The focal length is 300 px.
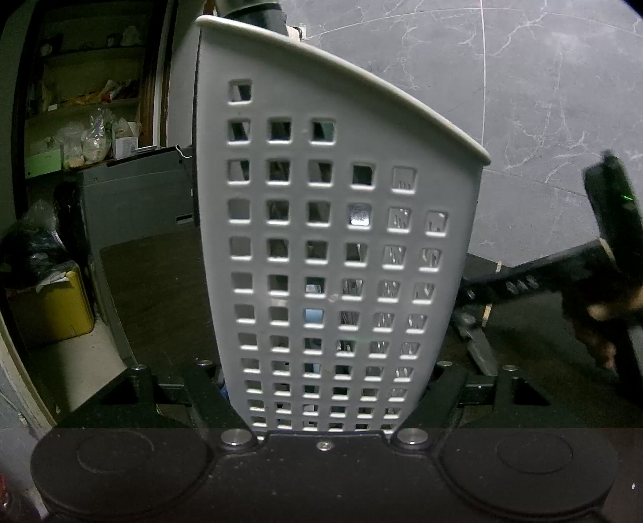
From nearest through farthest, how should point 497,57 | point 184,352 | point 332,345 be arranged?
point 332,345 < point 184,352 < point 497,57

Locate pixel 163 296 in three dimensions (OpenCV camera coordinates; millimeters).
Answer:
(-158, 21, 278)

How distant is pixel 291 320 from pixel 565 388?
230 millimetres

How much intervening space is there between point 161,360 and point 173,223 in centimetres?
98.6

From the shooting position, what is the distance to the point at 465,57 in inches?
14.43

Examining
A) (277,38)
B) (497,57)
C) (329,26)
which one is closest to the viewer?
(277,38)

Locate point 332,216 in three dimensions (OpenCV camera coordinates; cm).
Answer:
(0.3, -1.5, 7.6)

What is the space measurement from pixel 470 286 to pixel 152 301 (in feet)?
0.95

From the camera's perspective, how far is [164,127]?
149.2 centimetres

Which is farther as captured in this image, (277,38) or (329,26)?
(329,26)

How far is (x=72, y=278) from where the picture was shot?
1037 millimetres

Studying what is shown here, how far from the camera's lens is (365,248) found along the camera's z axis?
0.08 m

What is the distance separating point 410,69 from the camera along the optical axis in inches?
17.63

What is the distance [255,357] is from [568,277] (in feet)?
0.70

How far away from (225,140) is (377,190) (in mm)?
40

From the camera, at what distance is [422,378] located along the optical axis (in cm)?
9.5

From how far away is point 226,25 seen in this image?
5.4 cm

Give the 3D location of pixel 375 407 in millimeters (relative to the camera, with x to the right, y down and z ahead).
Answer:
(19, 47, 102)

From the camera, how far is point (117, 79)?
1216 millimetres

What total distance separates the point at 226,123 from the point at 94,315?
1.67 m

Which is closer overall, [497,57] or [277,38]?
[277,38]

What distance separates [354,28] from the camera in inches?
19.26
